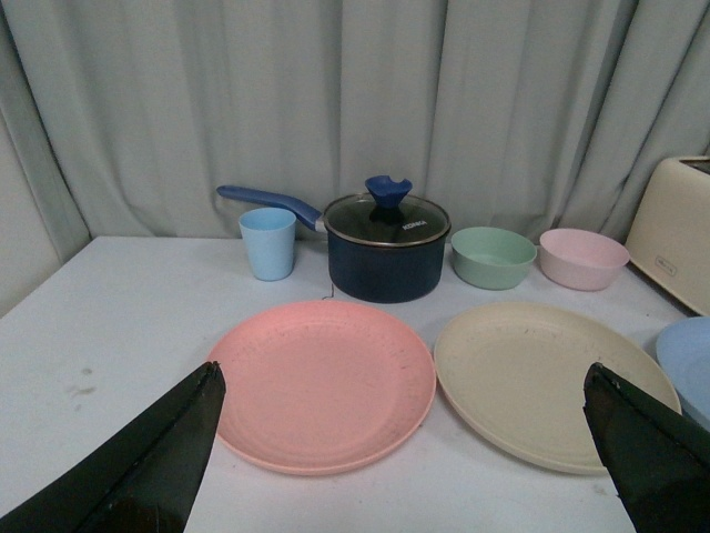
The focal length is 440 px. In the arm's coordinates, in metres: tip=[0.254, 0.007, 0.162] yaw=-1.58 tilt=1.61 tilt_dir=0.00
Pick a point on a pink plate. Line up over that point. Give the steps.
Pink plate: at (322, 383)
Going straight down, the gripper lands: below the picture
Offset right in the picture ≈ -0.033 m
Offset up in the picture ≈ 0.264 m
Picture right, in the arm's axes = (cos(yaw), sin(yaw)) = (cos(-1.58), sin(-1.58)) = (-0.009, -1.000)
Picture up, in the arm's axes = (-sin(yaw), cos(yaw)) = (1.000, -0.009)
Move = offset right * picture right + offset up * picture up = -0.033 * (-0.009, -1.000) + 0.264 * (1.000, -0.009) = (0.264, 0.031) m
Goal = tip + move = (0.254, 0.007) + (0.264, 0.031) = (0.518, 0.038) m
Length of the move = sqrt(0.264^2 + 0.031^2) = 0.266 m
Lined up already (within 0.02 m)? 0.266 >= 0.02, so no
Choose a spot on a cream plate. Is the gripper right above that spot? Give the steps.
Cream plate: at (549, 383)
Going straight down, the gripper lands: below the picture
Offset right in the picture ≈ 0.198 m
Offset up in the picture ≈ 0.264 m
Picture right, in the arm's axes = (cos(yaw), sin(yaw)) = (cos(-1.58), sin(-1.58)) = (-0.009, -1.000)
Picture up, in the arm's axes = (-sin(yaw), cos(yaw)) = (1.000, -0.009)
Move = offset right * picture right + offset up * picture up = 0.198 * (-0.009, -1.000) + 0.264 * (1.000, -0.009) = (0.262, -0.200) m
Goal = tip + move = (0.254, 0.007) + (0.262, -0.200) = (0.516, -0.193) m
Length of the move = sqrt(0.262^2 + (-0.200)^2) = 0.330 m
Lined up (within 0.02 m)? 0.330 >= 0.02, so no
